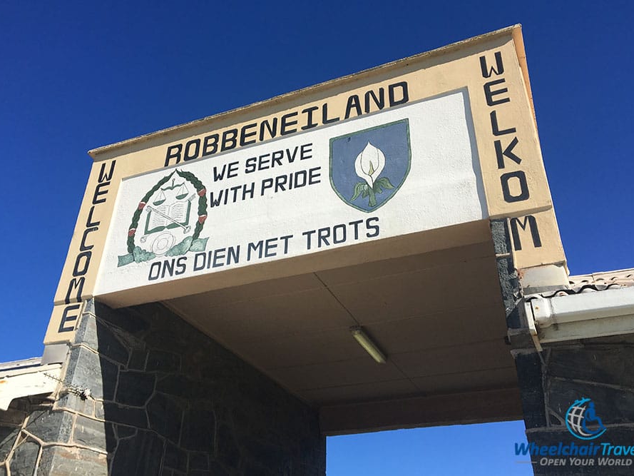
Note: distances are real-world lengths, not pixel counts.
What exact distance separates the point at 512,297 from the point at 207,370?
375 cm

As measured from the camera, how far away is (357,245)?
410cm

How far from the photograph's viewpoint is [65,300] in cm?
496

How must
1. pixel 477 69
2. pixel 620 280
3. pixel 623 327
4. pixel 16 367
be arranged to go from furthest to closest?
pixel 16 367
pixel 477 69
pixel 620 280
pixel 623 327

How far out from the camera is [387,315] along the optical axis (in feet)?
18.6

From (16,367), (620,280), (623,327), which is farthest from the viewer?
(16,367)

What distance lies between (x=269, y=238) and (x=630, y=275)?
2716 millimetres

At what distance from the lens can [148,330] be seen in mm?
5368

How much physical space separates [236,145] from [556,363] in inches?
131

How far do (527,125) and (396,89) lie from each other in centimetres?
118

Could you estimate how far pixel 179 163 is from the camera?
211 inches

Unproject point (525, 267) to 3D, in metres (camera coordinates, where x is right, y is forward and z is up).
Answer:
(1.30, 3.45, -0.19)

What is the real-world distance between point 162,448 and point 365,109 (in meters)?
3.62

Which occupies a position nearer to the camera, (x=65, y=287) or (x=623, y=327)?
(x=623, y=327)

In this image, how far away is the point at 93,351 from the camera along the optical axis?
470 centimetres

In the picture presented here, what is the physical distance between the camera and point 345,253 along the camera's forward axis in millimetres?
4212

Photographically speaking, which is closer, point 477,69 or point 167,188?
point 477,69

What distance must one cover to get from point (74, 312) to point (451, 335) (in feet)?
12.4

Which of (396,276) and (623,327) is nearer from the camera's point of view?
(623,327)

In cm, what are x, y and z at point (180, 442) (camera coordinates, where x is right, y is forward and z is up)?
(-135, 542, -202)

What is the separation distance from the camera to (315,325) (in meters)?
5.91

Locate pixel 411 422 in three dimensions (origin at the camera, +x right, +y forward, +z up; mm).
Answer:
(1288, 7498, -2510)

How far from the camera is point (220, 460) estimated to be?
5964 millimetres
